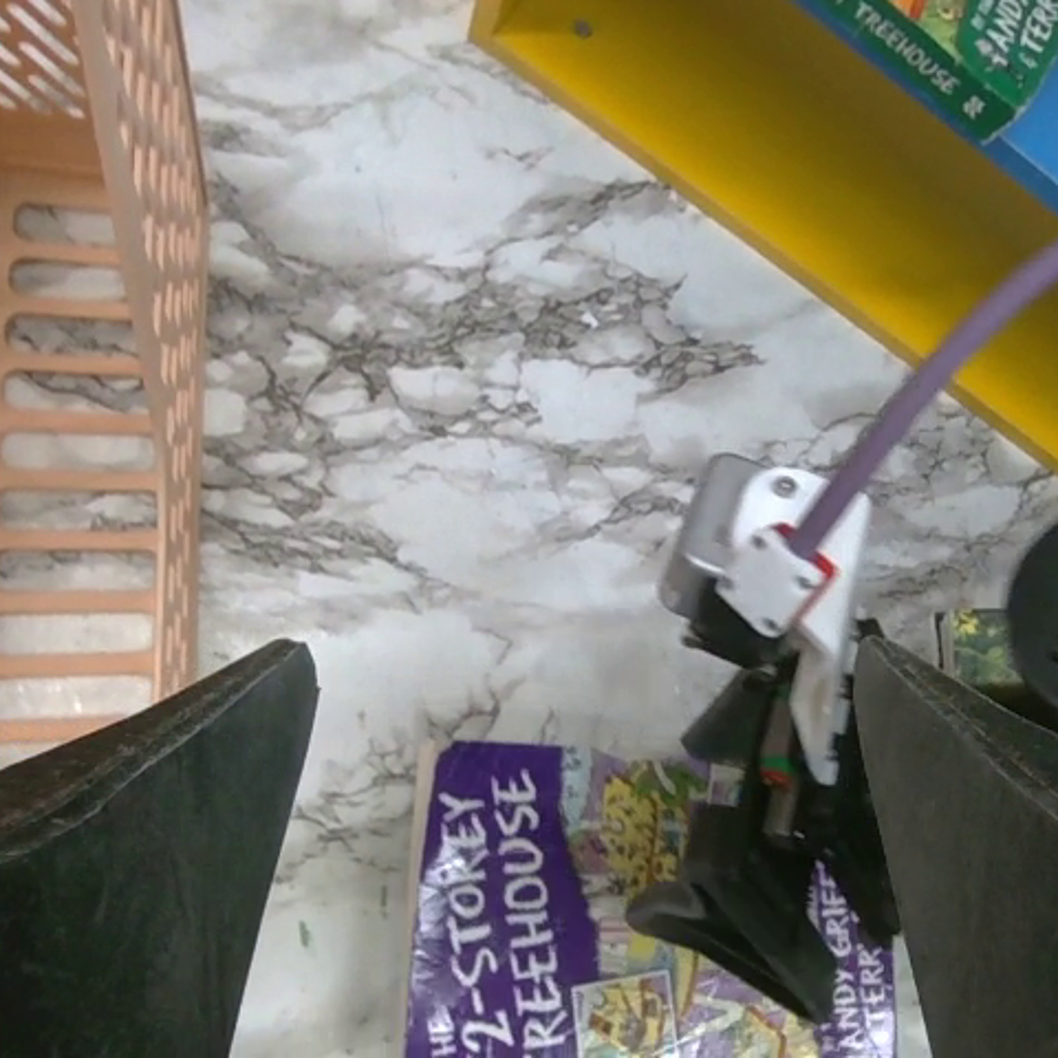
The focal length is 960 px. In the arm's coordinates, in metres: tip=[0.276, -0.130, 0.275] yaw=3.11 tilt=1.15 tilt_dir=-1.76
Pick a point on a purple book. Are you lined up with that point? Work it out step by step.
Purple book: at (552, 825)
Where the gripper would land if lowered vertically: (396, 738)
Error right in the image: about 0.054 m
Error up in the image: about -0.033 m
Image right, in the arm's axes = (cos(yaw), sin(yaw)) = (cos(3.11), sin(3.11)) = (-1.000, 0.032)
Image up, in the arm's axes = (-sin(yaw), cos(yaw)) = (-0.032, -1.000)
Move = error right * image right + error up * image up = 0.054 * (-1.000, 0.032) + (-0.033) * (-0.032, -1.000) = (-0.053, 0.035) m
Goal = tip + move = (0.276, -0.130) + (-0.053, 0.035) = (0.223, -0.095) m
Distance to move = sqrt((-0.053)^2 + 0.035^2) = 0.064 m
Lined up (within 0.02 m)? 0.064 >= 0.02, so no
